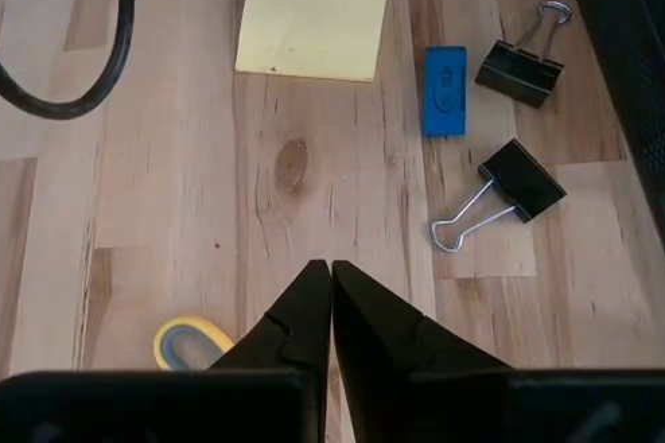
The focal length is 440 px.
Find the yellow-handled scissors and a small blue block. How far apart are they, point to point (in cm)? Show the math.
Yellow-handled scissors: at (185, 326), depth: about 20.6 cm
Small blue block: at (444, 57), depth: about 21.4 cm
Difference in the image plane: about 18.1 cm
Depth difference = 21.4 - 20.6 = 0.8 cm
Total distance = sqrt(difference in the image plane^2 + depth difference^2) = sqrt(18.1^2 + 0.8^2) = 18.1 cm
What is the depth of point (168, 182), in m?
0.236
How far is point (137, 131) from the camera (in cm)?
24.8
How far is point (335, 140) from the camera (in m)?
0.222
